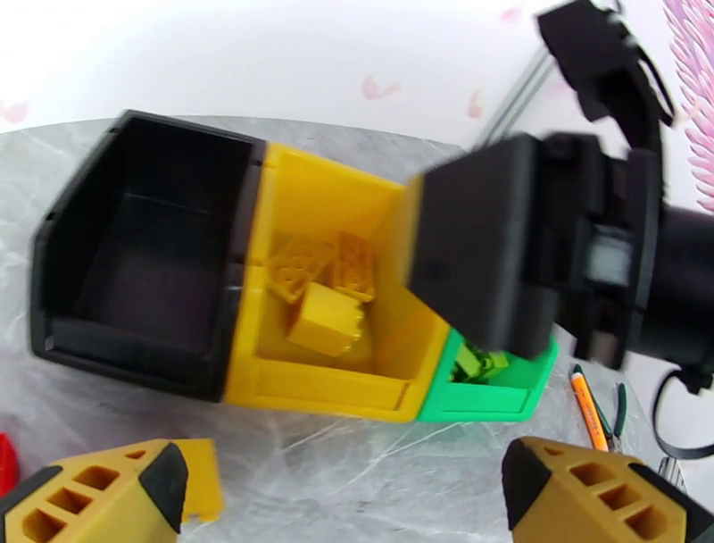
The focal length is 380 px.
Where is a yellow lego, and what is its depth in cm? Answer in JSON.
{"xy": [328, 317], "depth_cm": 24.4}
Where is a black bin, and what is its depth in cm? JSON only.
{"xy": [142, 240], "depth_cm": 25.4}
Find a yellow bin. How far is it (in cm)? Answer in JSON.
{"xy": [313, 196], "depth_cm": 29.6}
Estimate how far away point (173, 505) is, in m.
0.079
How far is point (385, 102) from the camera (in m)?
0.508
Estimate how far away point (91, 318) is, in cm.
20.0
